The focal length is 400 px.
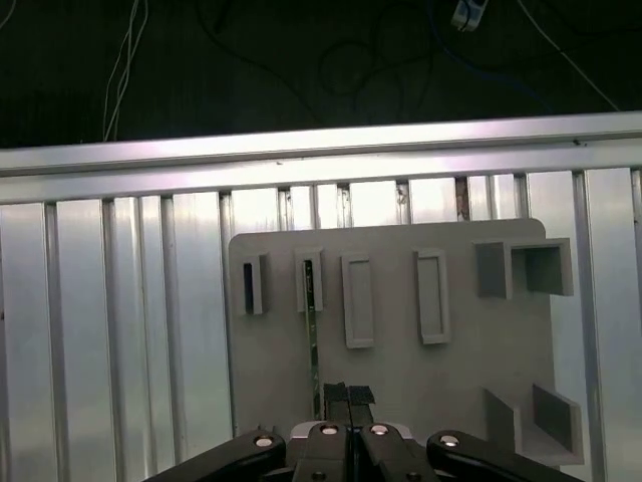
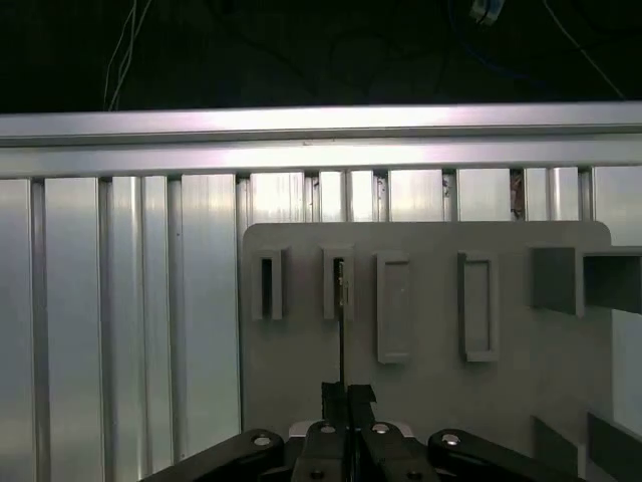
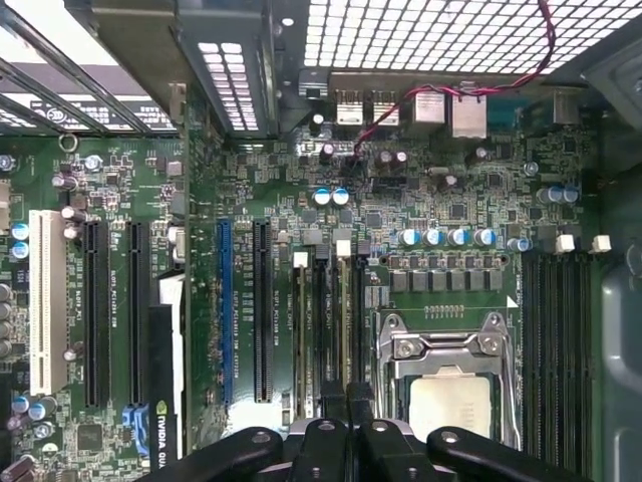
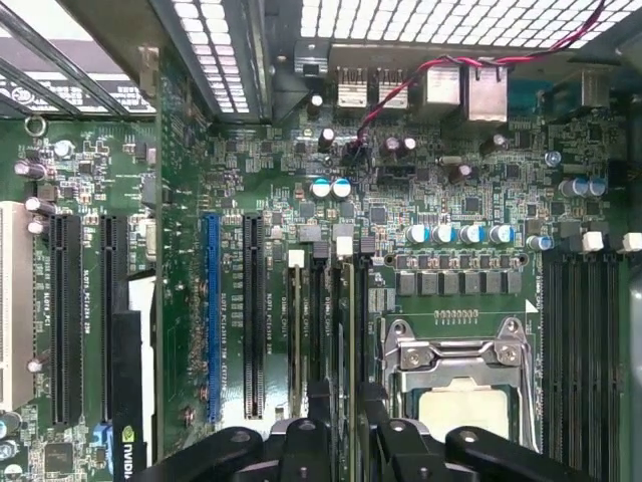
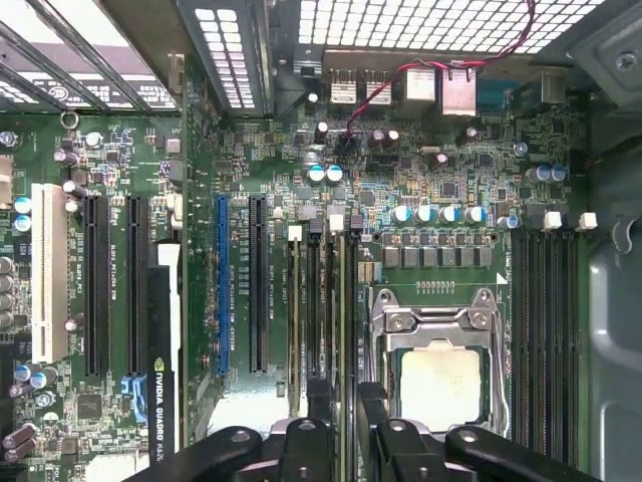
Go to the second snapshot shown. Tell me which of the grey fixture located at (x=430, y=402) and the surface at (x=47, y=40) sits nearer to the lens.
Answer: The grey fixture located at (x=430, y=402).
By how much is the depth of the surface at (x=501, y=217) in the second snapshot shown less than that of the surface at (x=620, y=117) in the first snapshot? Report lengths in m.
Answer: 0.037m.
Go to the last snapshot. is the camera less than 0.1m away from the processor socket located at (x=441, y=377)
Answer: No.
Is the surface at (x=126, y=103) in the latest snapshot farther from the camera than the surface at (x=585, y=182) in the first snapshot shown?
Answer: No.
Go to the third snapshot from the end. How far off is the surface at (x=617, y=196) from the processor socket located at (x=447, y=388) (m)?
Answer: 0.136m.
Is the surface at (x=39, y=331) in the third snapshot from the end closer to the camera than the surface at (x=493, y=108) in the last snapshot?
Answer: Yes.
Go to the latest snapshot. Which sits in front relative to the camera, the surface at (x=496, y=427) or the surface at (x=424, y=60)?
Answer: The surface at (x=424, y=60).
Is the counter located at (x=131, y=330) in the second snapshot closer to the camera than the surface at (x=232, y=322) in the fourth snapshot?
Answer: No.
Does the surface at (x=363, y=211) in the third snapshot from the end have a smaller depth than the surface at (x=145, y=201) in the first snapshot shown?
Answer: Yes.
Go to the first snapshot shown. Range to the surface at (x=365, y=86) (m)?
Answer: 1.096m.
